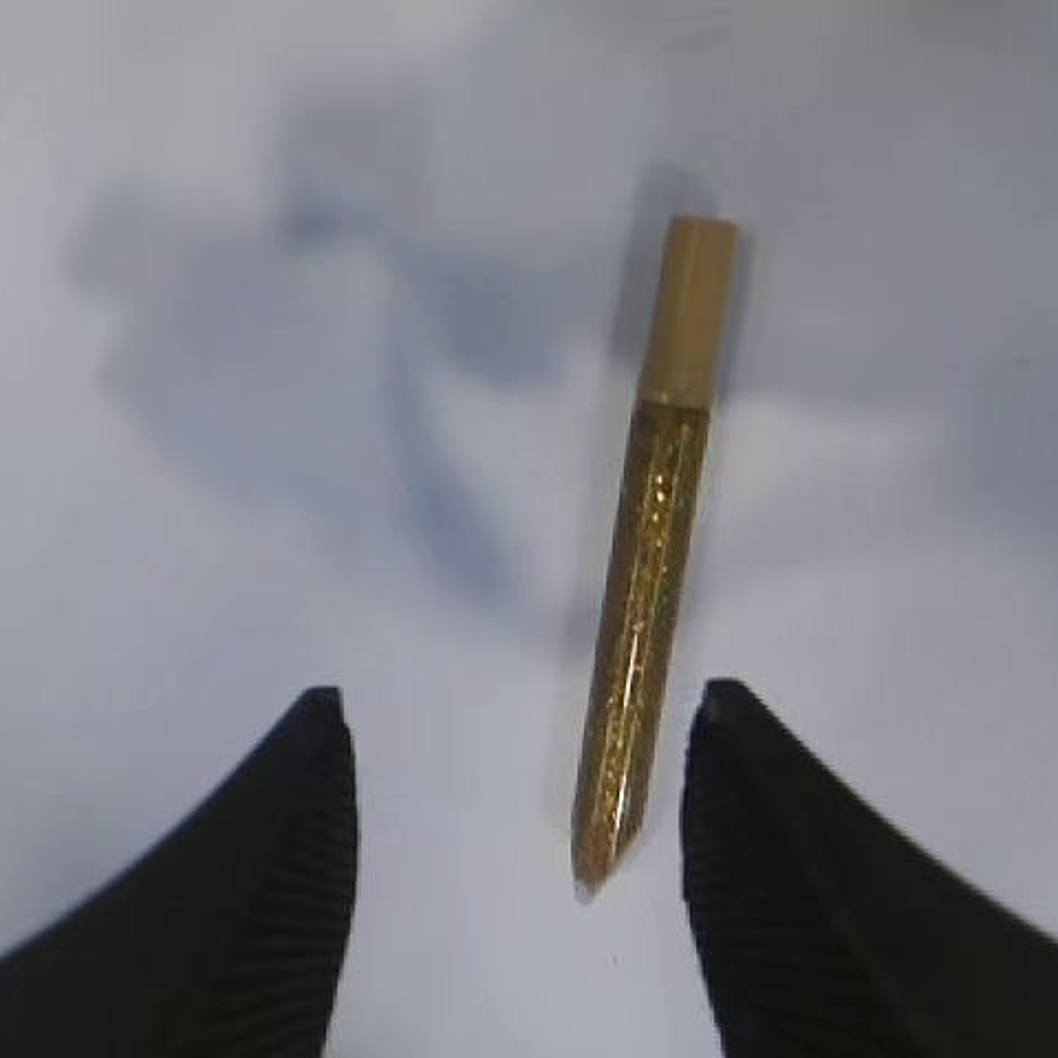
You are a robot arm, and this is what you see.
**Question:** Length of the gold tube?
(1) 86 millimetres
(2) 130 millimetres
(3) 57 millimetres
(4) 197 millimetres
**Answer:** (2) 130 millimetres

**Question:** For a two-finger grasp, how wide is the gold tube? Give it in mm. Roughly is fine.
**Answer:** 13 millimetres.

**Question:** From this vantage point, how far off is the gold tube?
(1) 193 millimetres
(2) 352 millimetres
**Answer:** (1) 193 millimetres

